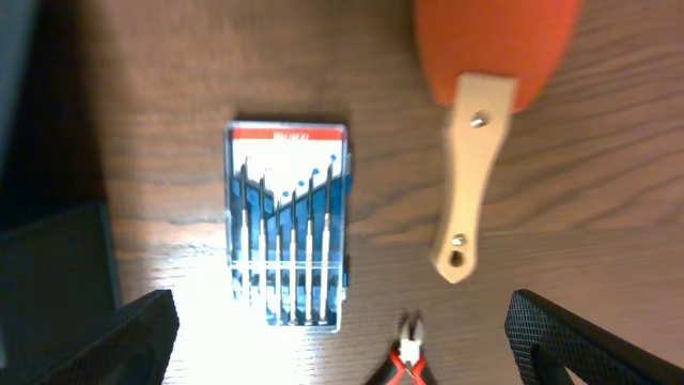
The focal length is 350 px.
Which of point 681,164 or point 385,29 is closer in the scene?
point 385,29

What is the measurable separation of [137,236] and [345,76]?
16.2cm

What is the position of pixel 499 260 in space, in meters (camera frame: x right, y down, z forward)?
(0.111, 0.048, 0.238)

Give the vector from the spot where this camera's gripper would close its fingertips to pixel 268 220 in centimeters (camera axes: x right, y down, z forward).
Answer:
(-4.4, -1.6, 12.3)

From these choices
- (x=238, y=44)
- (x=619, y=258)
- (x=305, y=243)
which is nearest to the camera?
(x=238, y=44)

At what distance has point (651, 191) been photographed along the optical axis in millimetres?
238

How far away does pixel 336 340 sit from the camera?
24.0 cm

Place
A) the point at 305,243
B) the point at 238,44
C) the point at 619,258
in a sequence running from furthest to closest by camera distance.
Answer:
1. the point at 619,258
2. the point at 305,243
3. the point at 238,44

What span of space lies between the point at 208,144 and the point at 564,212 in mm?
238

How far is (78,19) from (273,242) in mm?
165

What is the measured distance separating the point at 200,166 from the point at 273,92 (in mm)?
63

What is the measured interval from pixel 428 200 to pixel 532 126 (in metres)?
0.083

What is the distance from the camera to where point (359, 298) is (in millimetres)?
235

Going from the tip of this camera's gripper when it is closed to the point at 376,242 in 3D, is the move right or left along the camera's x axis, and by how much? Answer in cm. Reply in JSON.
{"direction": "right", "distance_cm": 2.5}

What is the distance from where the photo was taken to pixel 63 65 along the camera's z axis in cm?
19.3

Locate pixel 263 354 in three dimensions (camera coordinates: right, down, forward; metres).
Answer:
(-0.052, 0.112, 0.237)

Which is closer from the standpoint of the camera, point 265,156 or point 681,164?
point 265,156

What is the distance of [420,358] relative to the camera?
246 millimetres

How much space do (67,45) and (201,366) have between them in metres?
0.213

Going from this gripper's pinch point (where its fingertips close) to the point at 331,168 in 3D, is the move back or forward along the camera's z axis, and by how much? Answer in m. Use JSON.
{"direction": "forward", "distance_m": 0.119}

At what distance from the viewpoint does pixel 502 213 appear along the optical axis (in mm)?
232

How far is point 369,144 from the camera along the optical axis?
0.216 meters

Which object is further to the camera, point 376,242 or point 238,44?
point 376,242

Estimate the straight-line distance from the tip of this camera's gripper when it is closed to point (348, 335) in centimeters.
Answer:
15.9

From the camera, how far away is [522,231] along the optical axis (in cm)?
23.5

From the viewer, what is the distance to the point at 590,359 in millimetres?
65

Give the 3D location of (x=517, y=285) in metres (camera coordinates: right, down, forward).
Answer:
(0.126, 0.066, 0.243)
